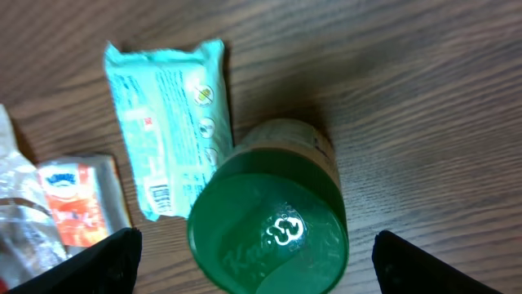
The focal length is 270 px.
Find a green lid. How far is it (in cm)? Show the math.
Position in the image: (269, 237)
Endpoints: (188, 221), (343, 221)
Span in the image = 343 − 188 = 155 px
Actual span ≈ 6.1 cm
Depth = focal length × actual span ÷ span in the image = 270 × 6.1 ÷ 155 = 10.6 cm
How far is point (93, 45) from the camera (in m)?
0.181
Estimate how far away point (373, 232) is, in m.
0.185
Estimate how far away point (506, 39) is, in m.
0.135
